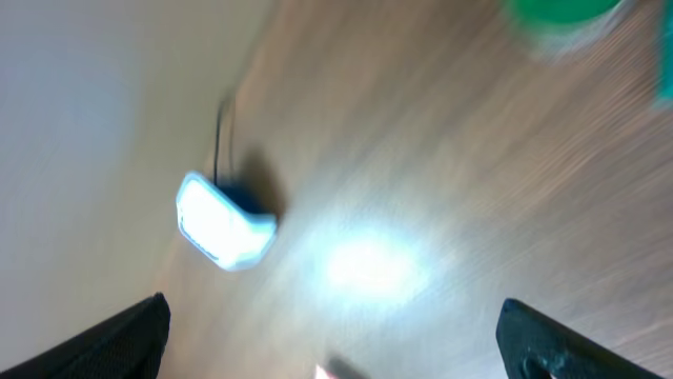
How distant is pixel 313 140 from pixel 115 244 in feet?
1.467

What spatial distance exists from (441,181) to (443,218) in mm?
38

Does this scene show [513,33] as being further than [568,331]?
Yes

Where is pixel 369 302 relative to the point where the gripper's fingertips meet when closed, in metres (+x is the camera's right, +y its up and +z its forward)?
(0.045, -0.107, 0.327)

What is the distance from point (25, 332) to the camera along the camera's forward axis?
0.649 metres

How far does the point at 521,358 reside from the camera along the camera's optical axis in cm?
8.3

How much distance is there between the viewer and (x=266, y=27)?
1.509 feet

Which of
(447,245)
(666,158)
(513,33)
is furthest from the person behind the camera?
(447,245)

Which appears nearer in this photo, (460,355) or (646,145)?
(646,145)

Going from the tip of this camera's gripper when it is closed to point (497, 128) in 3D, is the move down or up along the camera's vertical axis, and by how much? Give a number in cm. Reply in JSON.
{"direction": "up", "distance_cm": 8.9}

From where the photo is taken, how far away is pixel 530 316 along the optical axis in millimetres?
80

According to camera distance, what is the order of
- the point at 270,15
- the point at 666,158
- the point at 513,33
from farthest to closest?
the point at 270,15 > the point at 513,33 > the point at 666,158

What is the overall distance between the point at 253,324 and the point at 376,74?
0.447 meters

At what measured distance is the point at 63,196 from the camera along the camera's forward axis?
0.465 m

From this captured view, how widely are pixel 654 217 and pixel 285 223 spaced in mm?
393

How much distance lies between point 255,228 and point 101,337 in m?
0.405

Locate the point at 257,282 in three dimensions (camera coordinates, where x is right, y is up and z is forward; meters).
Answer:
(-0.124, -0.153, 0.552)

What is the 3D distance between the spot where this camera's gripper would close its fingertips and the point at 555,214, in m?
0.274

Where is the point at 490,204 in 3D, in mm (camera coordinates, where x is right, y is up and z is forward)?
(149, -16, 321)

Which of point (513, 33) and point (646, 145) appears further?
point (513, 33)

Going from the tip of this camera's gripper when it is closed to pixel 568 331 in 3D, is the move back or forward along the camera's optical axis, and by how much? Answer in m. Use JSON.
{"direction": "back", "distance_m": 0.023}

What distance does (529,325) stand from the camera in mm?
80

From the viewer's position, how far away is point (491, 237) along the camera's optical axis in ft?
1.065

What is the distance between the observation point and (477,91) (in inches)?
12.40

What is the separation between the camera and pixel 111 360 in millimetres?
71

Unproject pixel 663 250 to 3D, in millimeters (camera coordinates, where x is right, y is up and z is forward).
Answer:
(246, -46, 252)

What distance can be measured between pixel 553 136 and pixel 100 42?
43.9 centimetres
